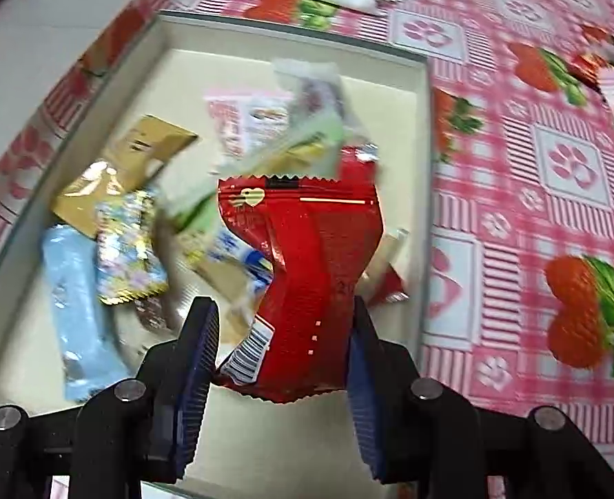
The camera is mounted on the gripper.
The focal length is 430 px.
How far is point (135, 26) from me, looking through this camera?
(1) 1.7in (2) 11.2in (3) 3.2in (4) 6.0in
2
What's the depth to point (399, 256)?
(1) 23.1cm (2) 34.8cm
1
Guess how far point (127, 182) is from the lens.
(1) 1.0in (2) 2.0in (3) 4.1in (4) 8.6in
4
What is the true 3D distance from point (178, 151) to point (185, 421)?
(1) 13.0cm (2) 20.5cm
2
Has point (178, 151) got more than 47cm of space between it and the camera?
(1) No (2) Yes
1
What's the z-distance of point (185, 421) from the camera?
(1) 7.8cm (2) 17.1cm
1
